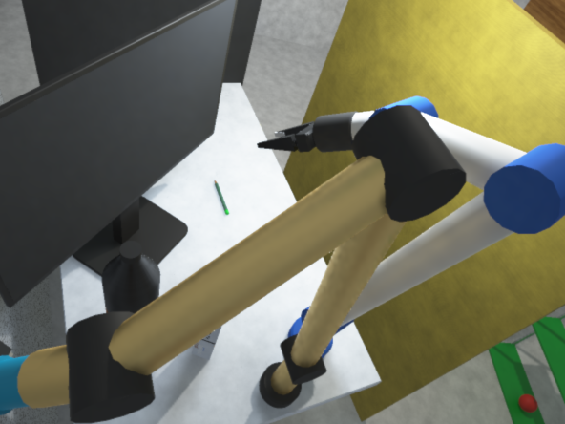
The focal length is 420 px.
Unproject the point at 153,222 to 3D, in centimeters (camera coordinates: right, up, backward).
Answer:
(-30.6, -2.4, -99.4)

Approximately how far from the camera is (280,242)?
0.310 meters

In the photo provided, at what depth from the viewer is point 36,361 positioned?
0.338 m

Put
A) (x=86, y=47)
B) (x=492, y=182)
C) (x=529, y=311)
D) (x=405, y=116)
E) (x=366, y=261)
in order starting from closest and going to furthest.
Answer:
(x=405, y=116) → (x=366, y=261) → (x=492, y=182) → (x=529, y=311) → (x=86, y=47)

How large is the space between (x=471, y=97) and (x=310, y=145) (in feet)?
1.693

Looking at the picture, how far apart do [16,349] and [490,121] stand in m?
1.154

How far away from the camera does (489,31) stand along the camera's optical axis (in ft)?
3.028

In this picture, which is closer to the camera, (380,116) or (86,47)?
(380,116)

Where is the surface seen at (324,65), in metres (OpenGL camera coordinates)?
(0.152, 0.526, -1.523)

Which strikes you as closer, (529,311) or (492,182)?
(492,182)

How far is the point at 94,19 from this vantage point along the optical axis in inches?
43.12

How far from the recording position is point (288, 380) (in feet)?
2.445

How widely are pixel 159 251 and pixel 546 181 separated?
77.2 cm

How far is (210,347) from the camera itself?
792mm

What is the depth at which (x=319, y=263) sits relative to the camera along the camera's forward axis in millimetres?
1059

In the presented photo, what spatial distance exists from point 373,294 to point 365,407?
3.674 ft

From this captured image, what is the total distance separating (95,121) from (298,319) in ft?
1.843

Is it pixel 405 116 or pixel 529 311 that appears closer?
pixel 405 116

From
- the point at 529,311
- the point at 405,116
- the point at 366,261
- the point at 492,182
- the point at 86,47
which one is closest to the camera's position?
the point at 405,116

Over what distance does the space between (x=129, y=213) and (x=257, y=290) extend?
647 mm

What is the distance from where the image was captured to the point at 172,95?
761 mm

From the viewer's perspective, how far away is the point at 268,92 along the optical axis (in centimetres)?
276.4

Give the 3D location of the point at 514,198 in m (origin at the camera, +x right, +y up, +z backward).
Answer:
(0.227, 0.013, -0.418)
